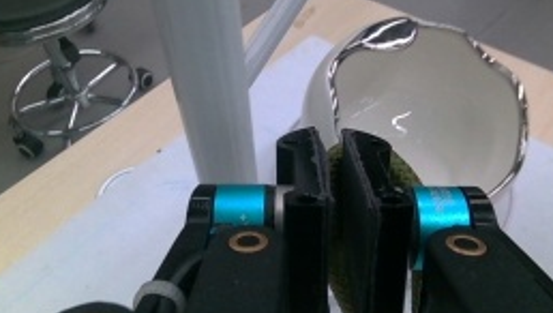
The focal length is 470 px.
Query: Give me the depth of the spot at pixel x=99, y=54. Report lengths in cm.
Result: 128.0 cm
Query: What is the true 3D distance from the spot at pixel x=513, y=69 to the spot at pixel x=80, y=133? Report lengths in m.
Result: 1.011 m
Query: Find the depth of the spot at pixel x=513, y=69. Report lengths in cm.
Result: 44.6 cm
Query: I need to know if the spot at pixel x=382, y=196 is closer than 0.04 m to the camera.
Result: No
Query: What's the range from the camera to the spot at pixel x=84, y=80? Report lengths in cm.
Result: 129.3 cm
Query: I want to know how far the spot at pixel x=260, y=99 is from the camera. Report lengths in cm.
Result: 40.7 cm
